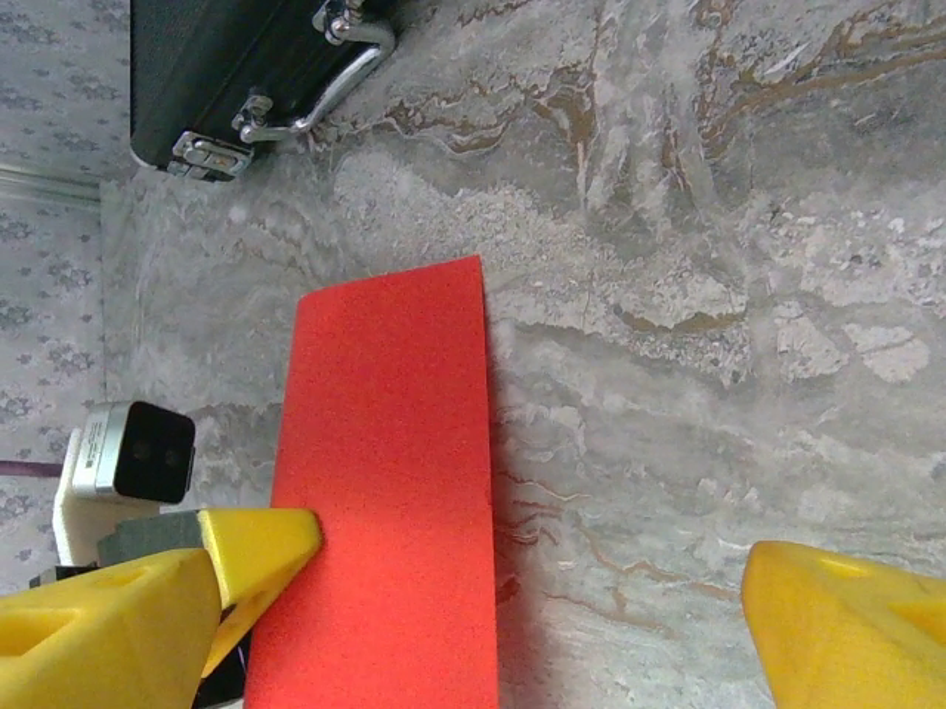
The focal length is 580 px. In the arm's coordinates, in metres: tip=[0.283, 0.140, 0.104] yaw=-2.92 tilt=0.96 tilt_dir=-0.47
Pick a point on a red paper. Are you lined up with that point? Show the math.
Red paper: pixel (386, 624)
Going straight down, the gripper lands at: (730, 507)
Offset right in the picture ≈ -0.100 m
Offset up in the picture ≈ -0.044 m
Picture right, in the arm's axes = (cos(yaw), sin(yaw)) = (cos(-2.92), sin(-2.92)) = (-0.976, -0.220)
Picture up, in the arm's axes = (-sin(yaw), cos(yaw)) = (0.220, -0.976)
Move = offset right × picture right + offset up × picture up = -0.100 × (-0.976, -0.220) + (-0.044) × (0.220, -0.976) = (0.088, 0.065) m
Goal = tip + move = (0.283, 0.140) + (0.088, 0.065) = (0.371, 0.205) m
Distance to move = √(0.088² + 0.065²) = 0.109 m
Lined up (within 0.02 m)? 0.109 ≥ 0.02, so no
